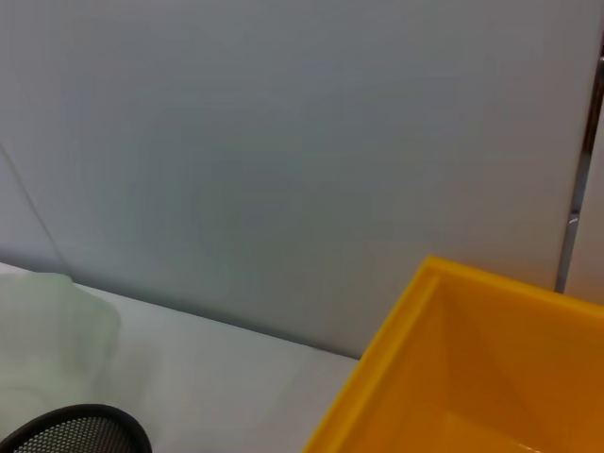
Is pixel 69,389 or pixel 531,304 the nearer one? -> pixel 531,304
Tell me how far into the scene pixel 240,87 sits, measured from the camera. -> around 0.302 m
How much extra depth does pixel 217,379 have over pixel 572,42? -> around 0.178 m
Need depth of pixel 27,328 from the camera. -> around 0.425 m
Guess how far pixel 243,164 is from the lens. -> around 0.336 m
Give an estimate of the distance between pixel 217,379 and pixel 69,389. -> around 0.104 m
